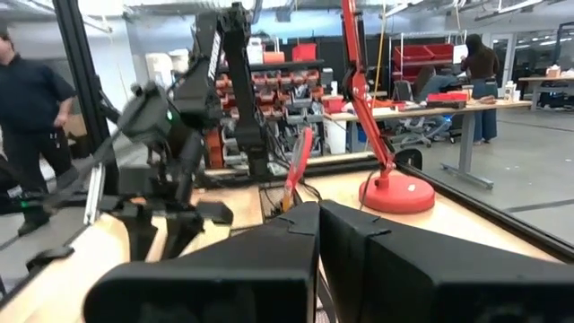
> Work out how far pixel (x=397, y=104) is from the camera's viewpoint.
Roughly 2.60 meters.
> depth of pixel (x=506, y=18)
Depth: 4.28 meters.
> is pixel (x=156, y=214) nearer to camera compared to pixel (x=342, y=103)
yes
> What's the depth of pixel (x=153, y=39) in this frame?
4.11 meters.
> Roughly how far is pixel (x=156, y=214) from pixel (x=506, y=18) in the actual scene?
Roughly 5.65 meters in a straight line.
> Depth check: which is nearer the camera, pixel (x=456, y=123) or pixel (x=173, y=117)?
That would be pixel (x=173, y=117).
